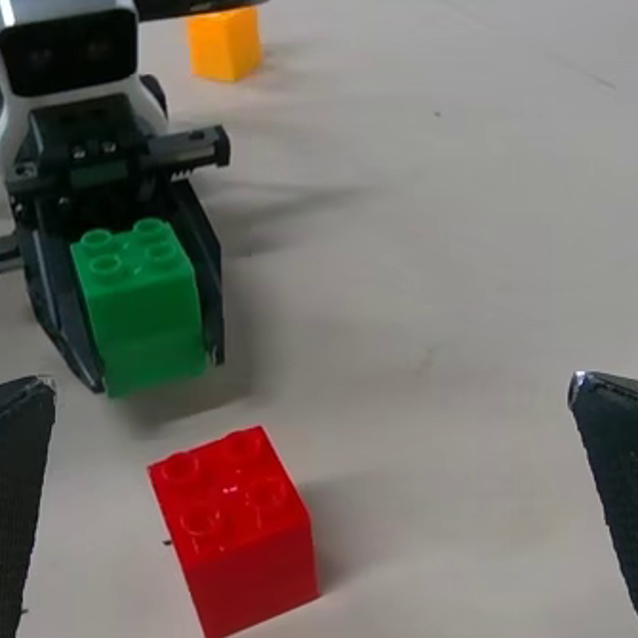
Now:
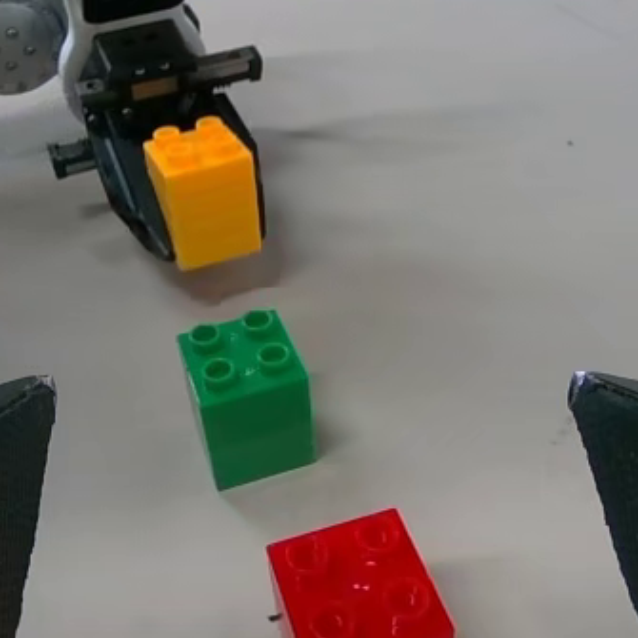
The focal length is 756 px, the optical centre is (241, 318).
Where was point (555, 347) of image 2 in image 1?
[421, 289]
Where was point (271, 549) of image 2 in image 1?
[151, 469]
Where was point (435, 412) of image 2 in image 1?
[314, 354]
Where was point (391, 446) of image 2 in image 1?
[275, 387]
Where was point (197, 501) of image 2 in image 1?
[97, 452]
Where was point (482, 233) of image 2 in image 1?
[358, 196]
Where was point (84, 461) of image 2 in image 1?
out of view
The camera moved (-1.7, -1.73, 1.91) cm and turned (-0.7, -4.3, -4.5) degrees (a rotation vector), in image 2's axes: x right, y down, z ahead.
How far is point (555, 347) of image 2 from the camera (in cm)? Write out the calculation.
Same point in image 1: (421, 289)
Lens distortion: small
With the camera's turn undone = (421, 289) rotated by (0.7, 4.3, 4.5) degrees = (484, 296)
Shift in x = 484 − 555 = -71 px
Pixels from centre = 484 − 241 = 243 px
Depth = (focal length × move right − pixels from centre × move ahead) / shift = (756 × (-1.7) − 243 × 1.91) / (-71) = (-1285.2 − 464.13) / (-71) = -1749.33 / (-71) = 24.6 cm
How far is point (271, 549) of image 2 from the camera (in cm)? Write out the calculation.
Same point in image 1: (151, 469)
Lens distortion: small
With the camera's turn undone = (151, 469) rotated by (0.7, 4.3, 4.5) degrees = (197, 453)
Shift in y = 453 − 549 = -96 px
Pixels from centre = 453 − 318 = 135 px
Depth = (focal length × move down − pixels from centre × move ahead) / shift = (756 × (-1.73) − 135 × 1.91) / (-96) = (-1307.88 − 257.85) / (-96) = -1565.73 / (-96) = 16.3 cm
